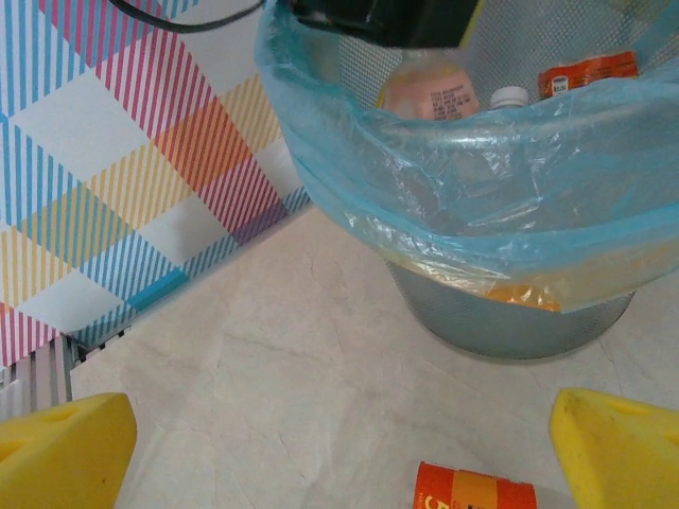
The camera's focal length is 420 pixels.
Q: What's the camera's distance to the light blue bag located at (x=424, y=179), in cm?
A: The camera is 15.0 cm from the light blue bag located at (x=424, y=179).
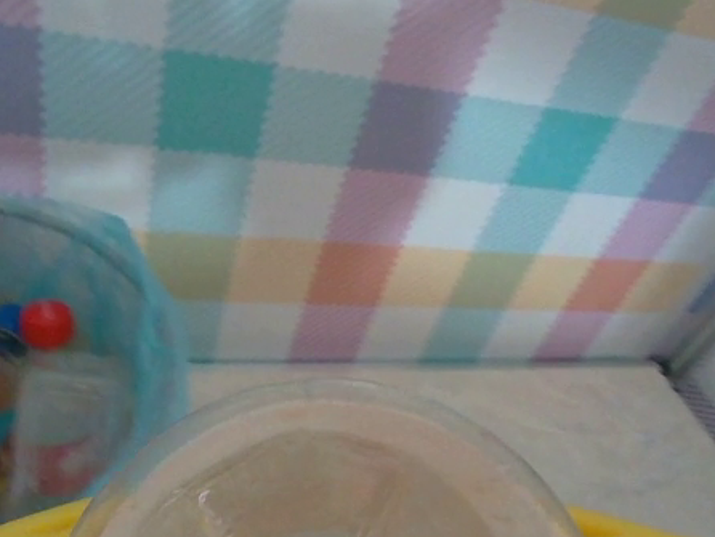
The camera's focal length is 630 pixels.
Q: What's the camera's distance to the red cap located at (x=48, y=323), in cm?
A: The camera is 36.4 cm from the red cap located at (x=48, y=323).
